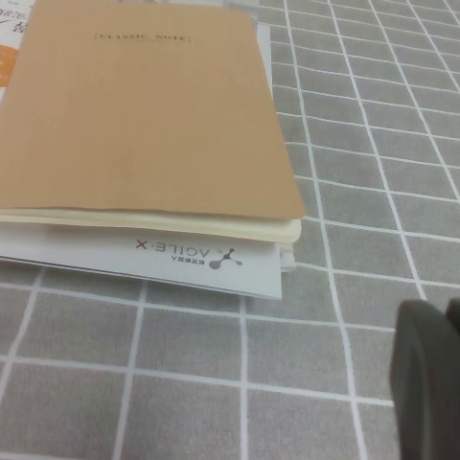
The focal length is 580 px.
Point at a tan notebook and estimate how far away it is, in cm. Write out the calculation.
Location: (137, 119)
Edges: (1, 106), (279, 126)
Size in the image = sqrt((279 - 1)^2 + (126 - 106)^2) = 279 px
Physical size ≈ 13.8 cm
Depth = focal length * physical size / size in the image = 580 * 13.8 / 279 = 28.7 cm
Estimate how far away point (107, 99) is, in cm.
29.6
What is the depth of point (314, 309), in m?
0.280
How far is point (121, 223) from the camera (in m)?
0.240
